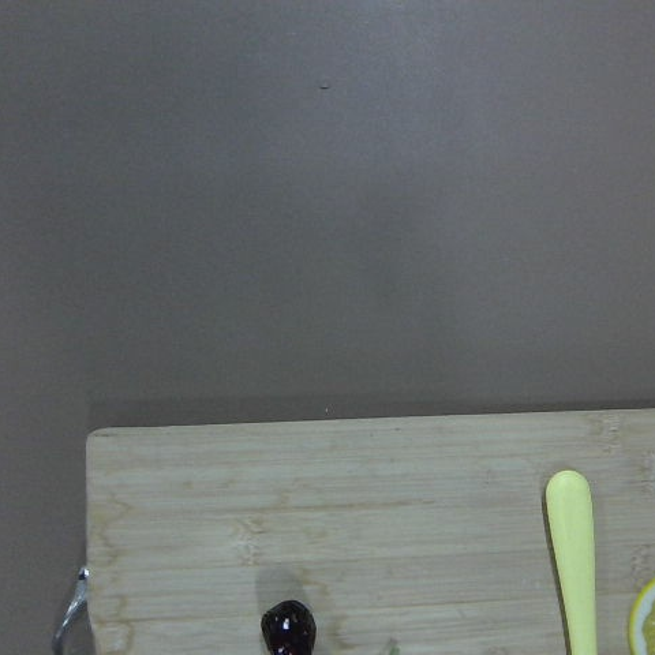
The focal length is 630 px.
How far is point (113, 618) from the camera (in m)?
0.282
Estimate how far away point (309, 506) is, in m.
0.293
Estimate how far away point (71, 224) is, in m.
0.306
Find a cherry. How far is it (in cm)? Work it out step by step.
Location: (289, 628)
Endpoints: (261, 627), (315, 627)
Apparent size = 315 - 261 = 54 px
Real size: about 2.4 cm
Distance = focal length * real size / apparent size = 630 * 2.4 / 54 = 28.0 cm
